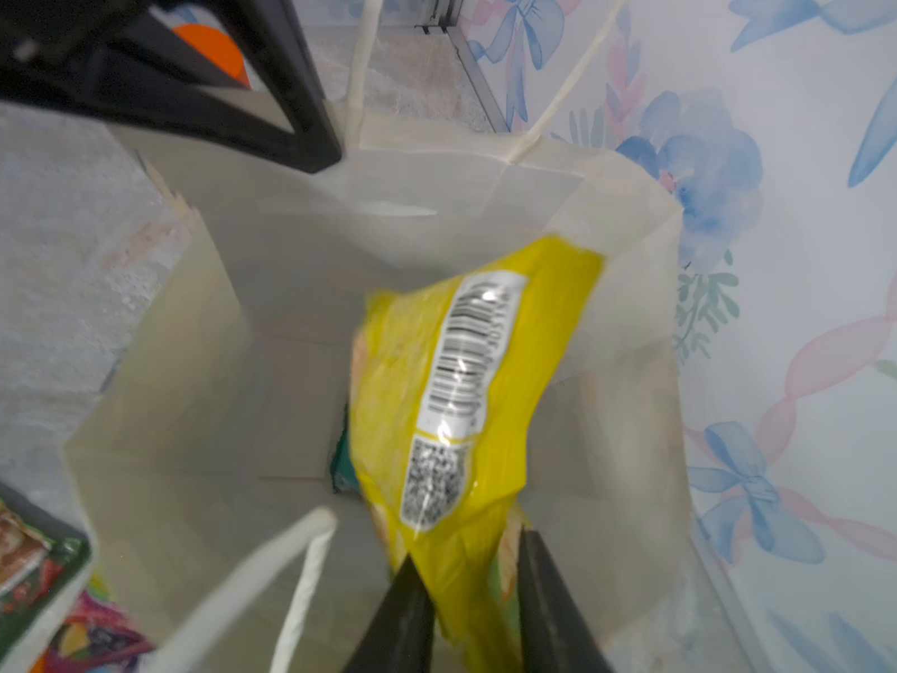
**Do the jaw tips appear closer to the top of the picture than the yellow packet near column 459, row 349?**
no

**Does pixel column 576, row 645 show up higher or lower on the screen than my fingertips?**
lower

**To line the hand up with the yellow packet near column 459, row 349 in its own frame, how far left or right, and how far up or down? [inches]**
left 0.1 inches; up 1.9 inches

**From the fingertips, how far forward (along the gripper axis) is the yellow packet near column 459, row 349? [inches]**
0.4 inches

